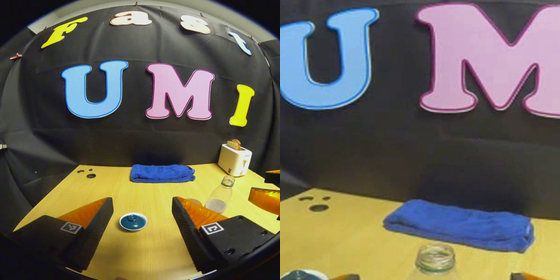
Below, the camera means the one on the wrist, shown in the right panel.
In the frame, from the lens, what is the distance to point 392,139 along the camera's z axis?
65.6 centimetres

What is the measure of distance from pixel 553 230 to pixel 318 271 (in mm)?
479

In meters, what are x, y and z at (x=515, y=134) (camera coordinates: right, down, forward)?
(0.188, -0.016, 0.558)

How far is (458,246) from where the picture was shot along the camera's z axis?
516 mm

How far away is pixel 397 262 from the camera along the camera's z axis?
0.461m

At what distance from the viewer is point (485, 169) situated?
60.3cm

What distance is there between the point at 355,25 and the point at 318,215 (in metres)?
0.505

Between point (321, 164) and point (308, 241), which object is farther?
point (321, 164)

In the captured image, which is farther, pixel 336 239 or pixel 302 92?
pixel 302 92

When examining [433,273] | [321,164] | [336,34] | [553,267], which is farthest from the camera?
[321,164]

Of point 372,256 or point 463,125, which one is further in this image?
point 463,125

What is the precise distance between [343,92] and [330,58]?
10.3 centimetres

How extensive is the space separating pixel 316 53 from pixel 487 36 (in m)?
0.398

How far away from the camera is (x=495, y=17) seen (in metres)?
0.511

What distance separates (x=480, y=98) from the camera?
561mm

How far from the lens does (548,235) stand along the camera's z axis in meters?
0.533

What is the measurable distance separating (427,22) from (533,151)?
1.199ft

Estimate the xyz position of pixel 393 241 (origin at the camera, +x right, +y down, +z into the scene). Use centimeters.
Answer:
(-5.3, 22.2, 53.7)

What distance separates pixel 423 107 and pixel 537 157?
0.259m

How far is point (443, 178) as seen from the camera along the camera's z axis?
644 millimetres

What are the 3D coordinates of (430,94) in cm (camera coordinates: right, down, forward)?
(2.1, -10.4, 59.2)

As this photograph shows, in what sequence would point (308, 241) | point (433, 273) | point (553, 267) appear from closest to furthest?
point (433, 273)
point (553, 267)
point (308, 241)

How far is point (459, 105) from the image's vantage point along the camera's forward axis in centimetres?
57.8
